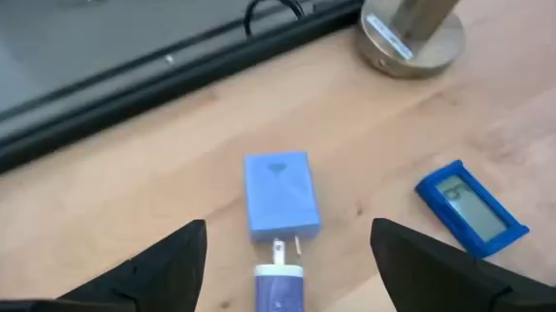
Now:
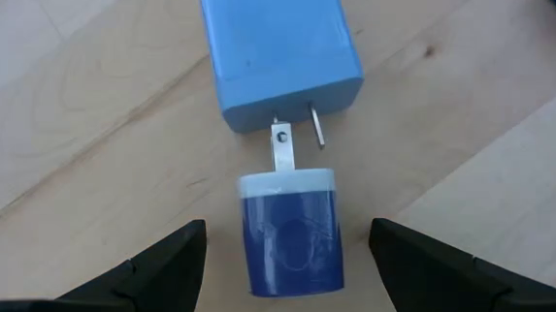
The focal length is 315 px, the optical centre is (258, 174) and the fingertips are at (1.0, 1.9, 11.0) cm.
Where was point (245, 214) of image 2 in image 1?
[257, 284]
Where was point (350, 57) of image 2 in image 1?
[315, 214]
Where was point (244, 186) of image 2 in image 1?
[257, 270]
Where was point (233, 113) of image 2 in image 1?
[254, 232]
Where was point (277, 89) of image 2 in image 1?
[278, 224]
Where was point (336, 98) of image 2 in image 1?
[308, 232]
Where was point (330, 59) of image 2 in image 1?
[305, 213]
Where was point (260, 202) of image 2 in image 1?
[265, 278]
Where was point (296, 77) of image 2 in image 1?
[288, 219]
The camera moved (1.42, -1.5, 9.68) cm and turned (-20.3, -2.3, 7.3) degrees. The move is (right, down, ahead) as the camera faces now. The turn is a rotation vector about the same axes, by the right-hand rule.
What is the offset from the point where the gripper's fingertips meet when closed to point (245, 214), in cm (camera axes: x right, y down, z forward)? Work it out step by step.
In image 1: (257, 284)
Lens distortion: small
With the camera's turn undone = (257, 284) rotated by (20.3, 2.3, -7.3) degrees = (276, 167)
Parallax in y = 167 - 214 = -47 px
Pixels from centre = 167 - 174 = -7 px
Depth = (focal length * move down - pixels from centre * move ahead) / parallax = (315 * (-1.5) - (-7) * 9.68) / (-47) = (-472.5 - (-67.76)) / (-47) = -404.74 / (-47) = 8.6 cm
Right of the camera = (x - centre x) * depth / focal length = (245 - 258) * 8.6 / 315 = -0.4 cm
Down from the camera = (y - centre y) * depth / focal length = (214 - 174) * 8.6 / 315 = 1.1 cm
Offset = (right, down, depth) - fingertips = (-0.4, 1.1, 8.6) - (1.0, 1.9, 11.0) = (-1.4, -0.8, -2.4) cm
Would closing now pinch that exact spot? maybe
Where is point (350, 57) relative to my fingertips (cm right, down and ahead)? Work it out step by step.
In image 1: (315, 214)
Lens distortion: small
With the camera's turn undone = (315, 214) rotated by (20.3, 2.3, -7.3) degrees = (327, 92)
Parallax in y = 92 - 57 = 35 px
Pixels from centre = 92 - 174 = -82 px
Depth = (focal length * move down - pixels from centre * move ahead) / parallax = (315 * (-1.5) - (-82) * 9.68) / 35 = (-472.5 - (-793.76)) / 35 = 321.26 / 35 = 9.2 cm
Right of the camera = (x - centre x) * depth / focal length = (350 - 258) * 9.2 / 315 = 2.7 cm
Down from the camera = (y - centre y) * depth / focal length = (57 - 174) * 9.2 / 315 = -3.4 cm
Offset = (right, down, depth) - fingertips = (2.7, -3.4, 9.2) - (1.0, 1.9, 11.0) = (1.7, -5.3, -1.8) cm
Would closing now pinch that exact spot? no
